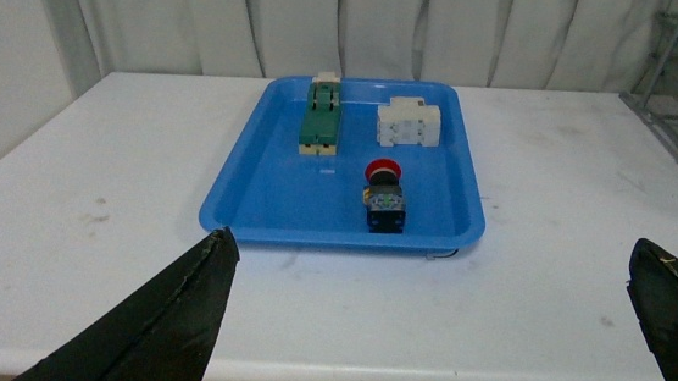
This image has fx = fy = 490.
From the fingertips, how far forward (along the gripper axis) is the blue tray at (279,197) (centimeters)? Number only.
33
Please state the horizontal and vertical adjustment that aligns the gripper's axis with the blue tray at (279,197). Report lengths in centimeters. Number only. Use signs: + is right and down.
[-12, 25]
